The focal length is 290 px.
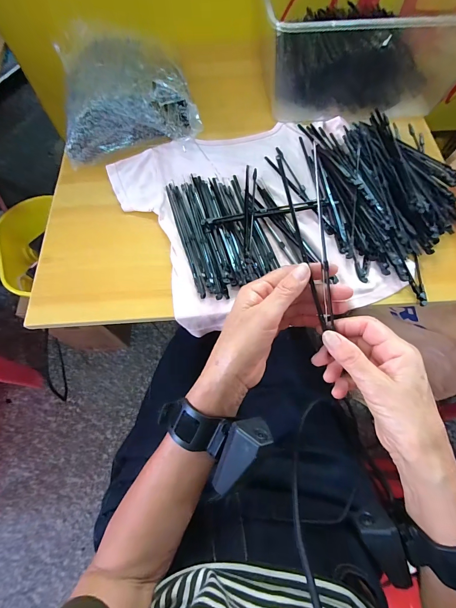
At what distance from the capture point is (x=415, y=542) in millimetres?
242

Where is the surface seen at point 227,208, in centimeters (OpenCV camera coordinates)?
(0.0, -13.3, 40.8)

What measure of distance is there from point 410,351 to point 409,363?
0.010 metres

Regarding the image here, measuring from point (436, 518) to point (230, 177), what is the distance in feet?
1.446

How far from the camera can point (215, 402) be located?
0.821ft

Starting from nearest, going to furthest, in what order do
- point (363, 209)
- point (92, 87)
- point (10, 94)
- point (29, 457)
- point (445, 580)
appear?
point (445, 580) → point (363, 209) → point (92, 87) → point (29, 457) → point (10, 94)

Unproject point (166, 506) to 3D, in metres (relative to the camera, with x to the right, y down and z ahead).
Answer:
(-0.056, 0.184, 0.266)

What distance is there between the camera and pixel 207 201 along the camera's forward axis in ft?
1.347

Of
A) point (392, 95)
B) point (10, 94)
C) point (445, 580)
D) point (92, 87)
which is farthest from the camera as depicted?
point (10, 94)

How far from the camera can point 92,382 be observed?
0.822 m

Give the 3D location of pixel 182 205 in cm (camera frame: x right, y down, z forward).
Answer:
(-6.4, -13.8, 41.0)

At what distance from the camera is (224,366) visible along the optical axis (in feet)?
0.807

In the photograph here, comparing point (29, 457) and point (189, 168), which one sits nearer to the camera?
point (189, 168)

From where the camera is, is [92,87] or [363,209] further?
[92,87]

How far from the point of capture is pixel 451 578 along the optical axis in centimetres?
22.6

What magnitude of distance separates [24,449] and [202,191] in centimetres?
80.2

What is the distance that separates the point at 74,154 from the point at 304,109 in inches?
14.55

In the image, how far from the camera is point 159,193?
0.425 metres

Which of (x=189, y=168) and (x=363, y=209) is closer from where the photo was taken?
(x=363, y=209)

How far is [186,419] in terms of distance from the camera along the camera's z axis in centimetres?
25.3

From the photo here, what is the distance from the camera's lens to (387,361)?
25.3cm

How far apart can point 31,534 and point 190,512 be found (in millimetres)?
672
